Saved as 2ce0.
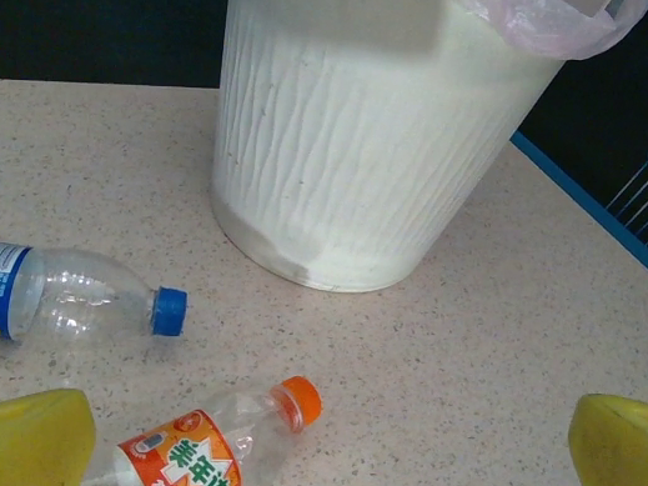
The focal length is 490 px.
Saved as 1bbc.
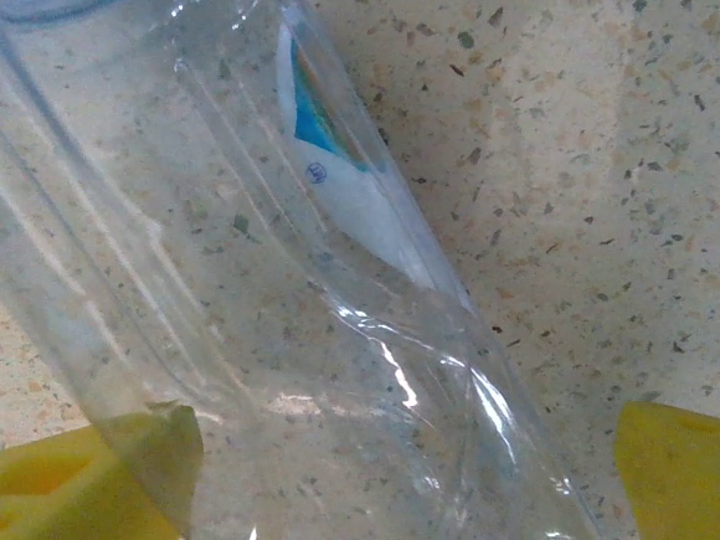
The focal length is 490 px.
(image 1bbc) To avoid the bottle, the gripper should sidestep right.
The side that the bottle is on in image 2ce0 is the left.
